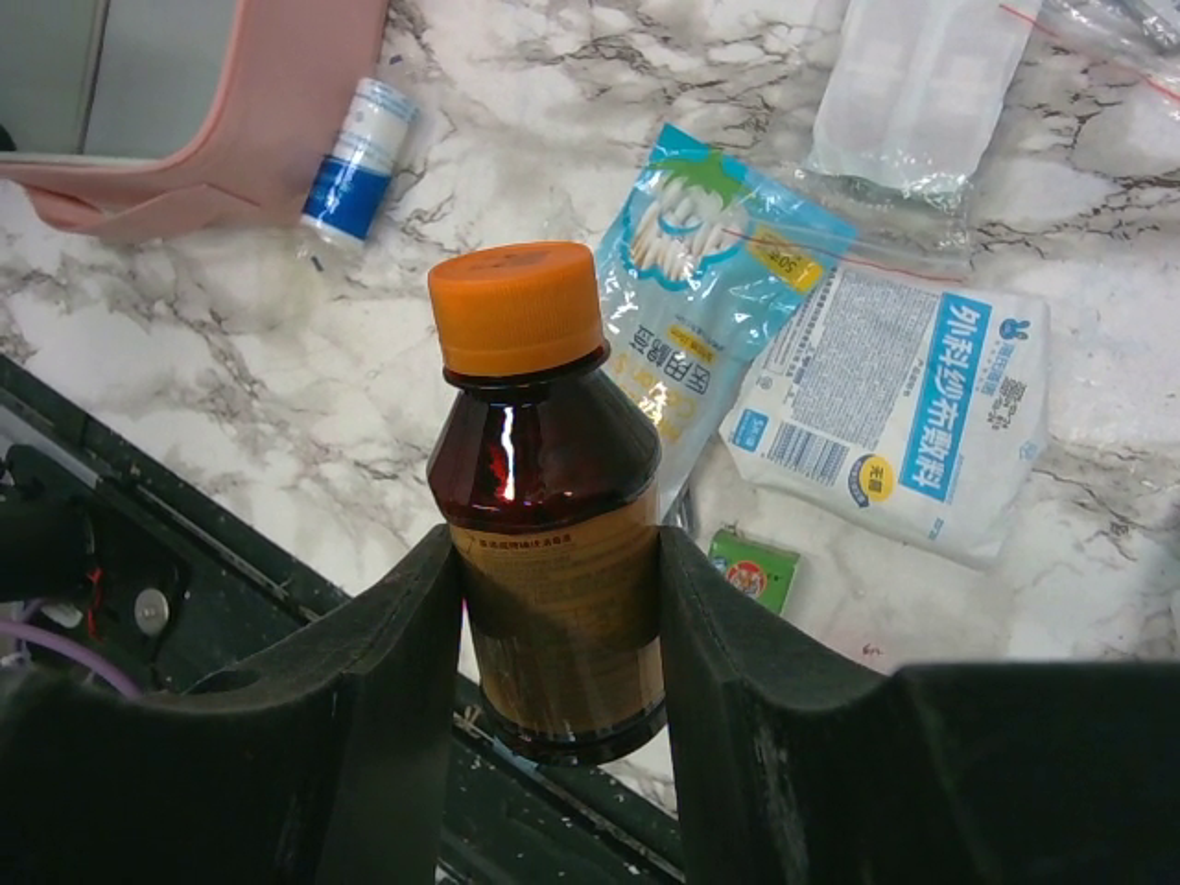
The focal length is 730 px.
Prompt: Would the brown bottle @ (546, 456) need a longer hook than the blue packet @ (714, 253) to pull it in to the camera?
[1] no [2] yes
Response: [1]

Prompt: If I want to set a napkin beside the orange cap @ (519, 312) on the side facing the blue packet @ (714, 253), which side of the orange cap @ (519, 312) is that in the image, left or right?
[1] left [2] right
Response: [2]

